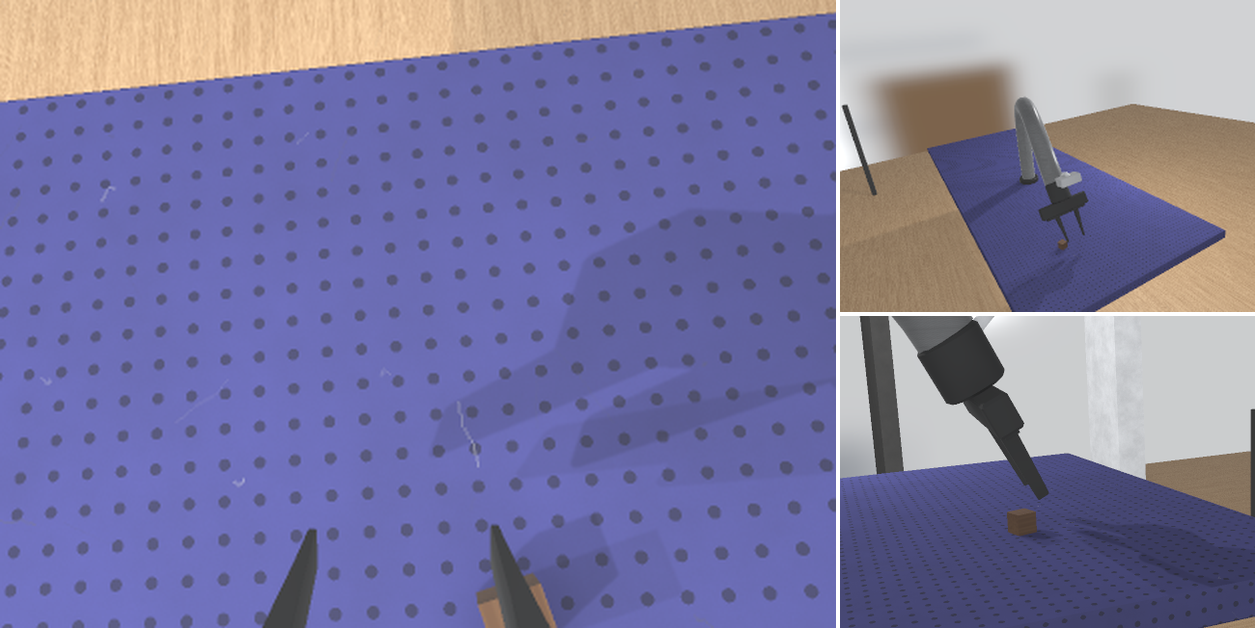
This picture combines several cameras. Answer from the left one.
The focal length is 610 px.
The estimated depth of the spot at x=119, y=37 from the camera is 51.2 inches.
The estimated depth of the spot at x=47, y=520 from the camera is 9.0 inches.
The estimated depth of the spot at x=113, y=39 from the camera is 51.2 inches.
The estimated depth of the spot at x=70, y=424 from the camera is 9.3 inches.
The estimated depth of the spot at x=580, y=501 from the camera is 8.6 inches.
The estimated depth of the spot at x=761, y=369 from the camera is 8.9 inches.
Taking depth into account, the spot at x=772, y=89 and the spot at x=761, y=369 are 4.6 inches apart.
